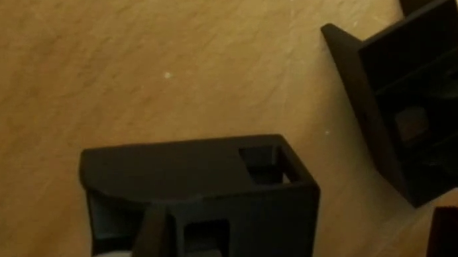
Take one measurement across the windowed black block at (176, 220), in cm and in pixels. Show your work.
Physical size ≈ 8.2 cm
Endpoints: (91, 227), (318, 209)
Size in the image = √((318 - 91)² + (227 - 209)²) = 228 px
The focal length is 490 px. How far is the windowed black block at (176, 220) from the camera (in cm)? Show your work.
Distance = focal length · physical size / size in the image = 490 · 8.2 / 228 = 17.6 cm
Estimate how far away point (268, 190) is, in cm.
16.9
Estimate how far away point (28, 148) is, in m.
0.182
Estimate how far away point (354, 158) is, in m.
0.211
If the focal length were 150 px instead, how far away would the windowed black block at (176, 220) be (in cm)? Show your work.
Distance = focal length · physical size / size in the image = 150 · 8.2 / 228 = 5.4 cm
